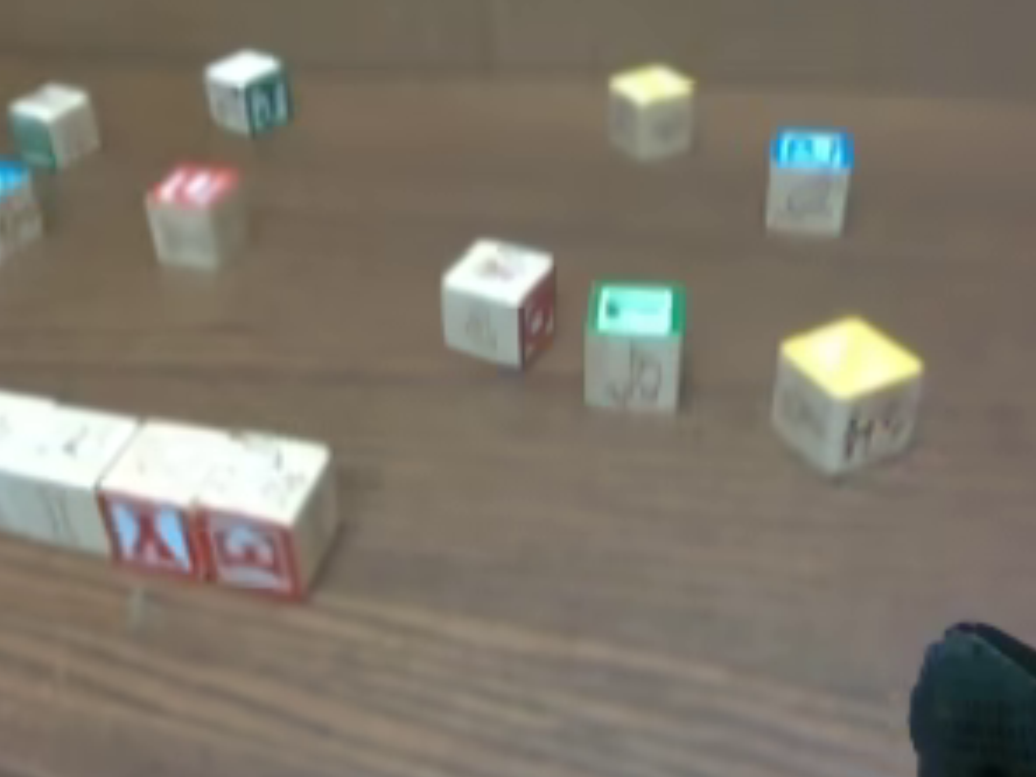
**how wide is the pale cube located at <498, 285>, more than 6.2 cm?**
no

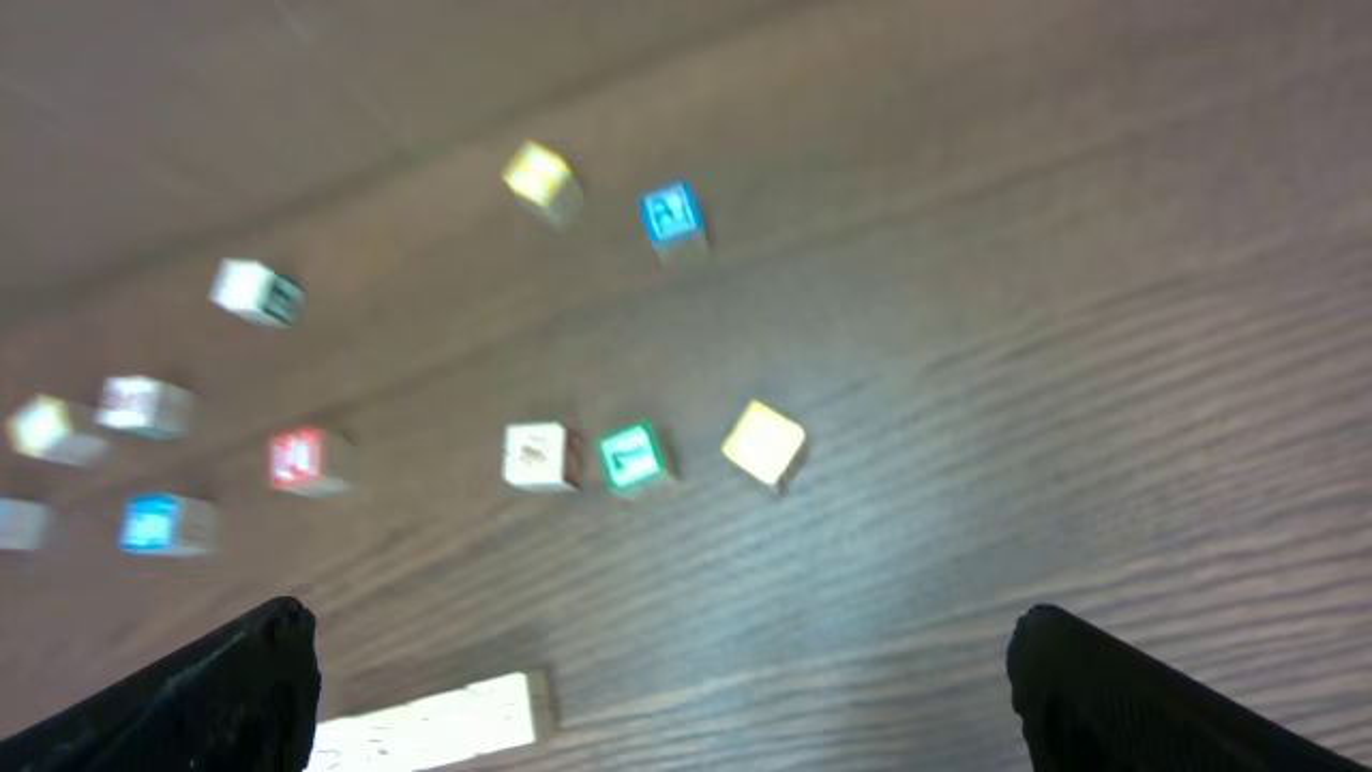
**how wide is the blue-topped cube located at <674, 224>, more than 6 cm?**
no

